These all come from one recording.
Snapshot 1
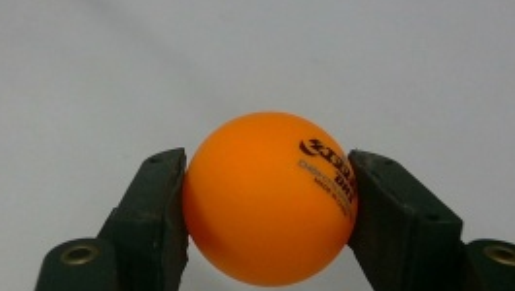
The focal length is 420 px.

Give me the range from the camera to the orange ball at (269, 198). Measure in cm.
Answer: Roughly 7.7 centimetres.
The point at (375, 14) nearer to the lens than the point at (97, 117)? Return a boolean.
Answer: False
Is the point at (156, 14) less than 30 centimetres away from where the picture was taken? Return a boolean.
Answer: True
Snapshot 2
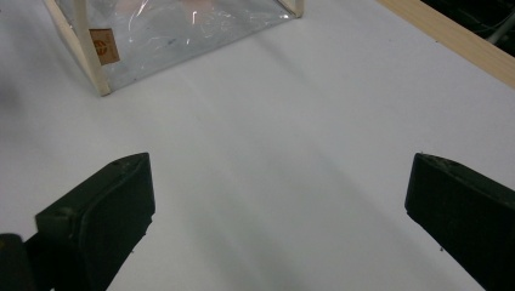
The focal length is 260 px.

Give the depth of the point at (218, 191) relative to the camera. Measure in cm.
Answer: Roughly 21.0 centimetres.
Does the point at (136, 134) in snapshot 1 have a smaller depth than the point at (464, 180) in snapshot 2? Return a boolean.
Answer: False
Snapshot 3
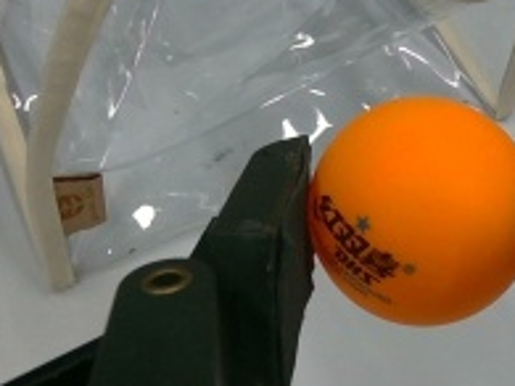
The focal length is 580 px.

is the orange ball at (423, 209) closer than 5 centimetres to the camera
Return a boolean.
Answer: False
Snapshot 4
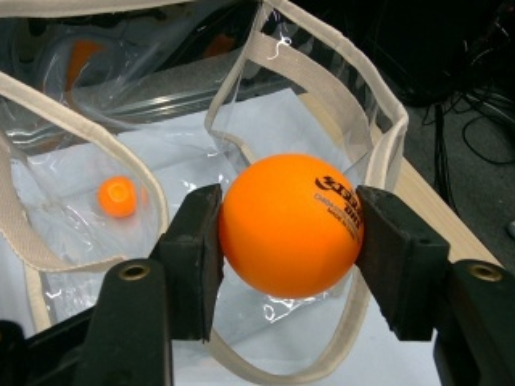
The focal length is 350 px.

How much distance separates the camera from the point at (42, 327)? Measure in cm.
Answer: Roughly 27.9 centimetres.
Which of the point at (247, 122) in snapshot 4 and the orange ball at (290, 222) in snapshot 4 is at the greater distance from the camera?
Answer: The point at (247, 122) in snapshot 4.
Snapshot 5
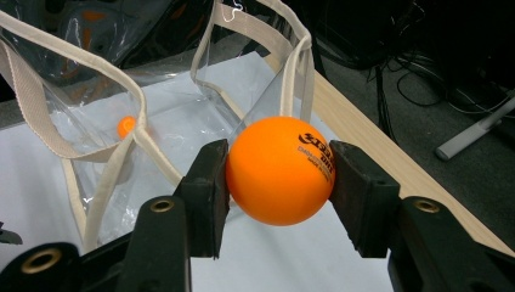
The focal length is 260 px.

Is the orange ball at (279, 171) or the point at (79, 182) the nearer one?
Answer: The orange ball at (279, 171).
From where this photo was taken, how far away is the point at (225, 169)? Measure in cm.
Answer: Roughly 9.1 centimetres.
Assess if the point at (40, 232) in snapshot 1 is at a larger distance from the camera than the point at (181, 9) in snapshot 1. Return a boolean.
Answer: False
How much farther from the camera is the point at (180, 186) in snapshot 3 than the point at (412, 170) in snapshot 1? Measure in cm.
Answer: 10.3 centimetres.
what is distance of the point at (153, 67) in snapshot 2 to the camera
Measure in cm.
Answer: Roughly 27.2 centimetres.
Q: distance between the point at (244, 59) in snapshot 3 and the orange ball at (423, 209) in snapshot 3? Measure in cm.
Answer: Roughly 27.7 centimetres.
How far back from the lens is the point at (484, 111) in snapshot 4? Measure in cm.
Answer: Roughly 155.8 centimetres.
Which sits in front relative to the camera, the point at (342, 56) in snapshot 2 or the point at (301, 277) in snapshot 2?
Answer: The point at (301, 277) in snapshot 2.
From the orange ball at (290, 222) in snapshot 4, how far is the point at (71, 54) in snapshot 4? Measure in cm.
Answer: Roughly 23.0 centimetres.
